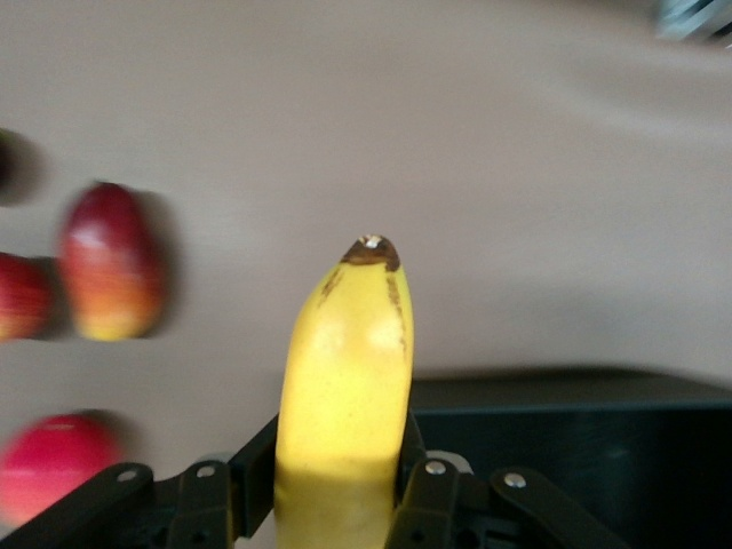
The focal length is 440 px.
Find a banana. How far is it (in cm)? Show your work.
Location: (347, 383)
Opposite edges: (282, 386), (407, 402)
Apparent size = √((407 - 282)² + (402 - 386)²) = 126 px
Real size ≈ 3.5 cm
Depth = focal length × real size / apparent size = 440 × 3.5 / 126 = 12.2 cm
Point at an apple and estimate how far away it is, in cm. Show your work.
Location: (26, 294)
Opposite edges: (26, 259), (26, 336)
Apparent size = 336 - 259 = 77 px
Real size ≈ 6.1 cm
Depth = focal length × real size / apparent size = 440 × 6.1 / 77 = 34.9 cm
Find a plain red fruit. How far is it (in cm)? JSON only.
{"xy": [62, 451], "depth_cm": 32.3}
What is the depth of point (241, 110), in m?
0.366
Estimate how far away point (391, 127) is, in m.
0.367
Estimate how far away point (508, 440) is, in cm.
37.7
